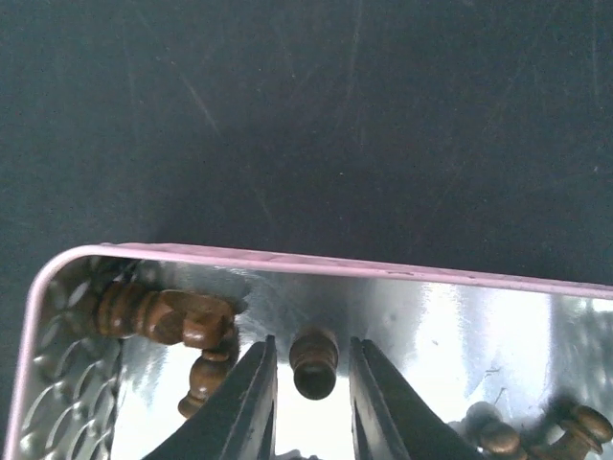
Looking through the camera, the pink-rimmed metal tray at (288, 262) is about 0.083 m away.
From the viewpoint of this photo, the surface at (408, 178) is 0.129 m away.
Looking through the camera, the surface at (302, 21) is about 0.133 m away.
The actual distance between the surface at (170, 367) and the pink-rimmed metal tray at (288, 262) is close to 0.070 m.
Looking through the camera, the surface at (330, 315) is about 0.124 m away.
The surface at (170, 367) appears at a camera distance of 0.124 m.
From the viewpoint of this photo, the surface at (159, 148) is 0.131 m away.
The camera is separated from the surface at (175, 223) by 0.130 m.
